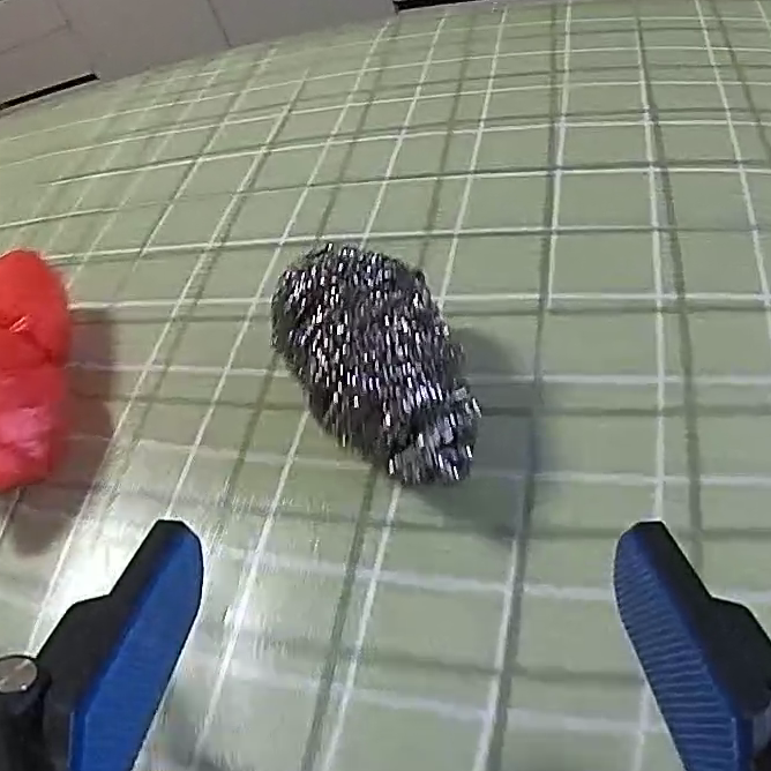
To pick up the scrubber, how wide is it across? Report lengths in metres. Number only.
0.043
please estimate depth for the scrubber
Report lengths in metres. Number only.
0.180
